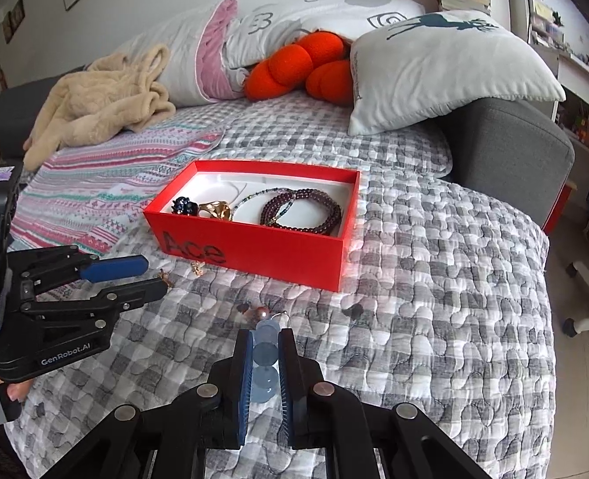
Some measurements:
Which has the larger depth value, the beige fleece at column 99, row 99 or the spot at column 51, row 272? beige fleece at column 99, row 99
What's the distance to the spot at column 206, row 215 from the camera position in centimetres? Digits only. 23.3
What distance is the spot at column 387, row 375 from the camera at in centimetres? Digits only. 15.5
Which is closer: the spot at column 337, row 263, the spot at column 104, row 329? spot at column 104, row 329
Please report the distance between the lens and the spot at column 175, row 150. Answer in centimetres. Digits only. 57.8
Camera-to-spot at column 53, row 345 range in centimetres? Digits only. 9.5
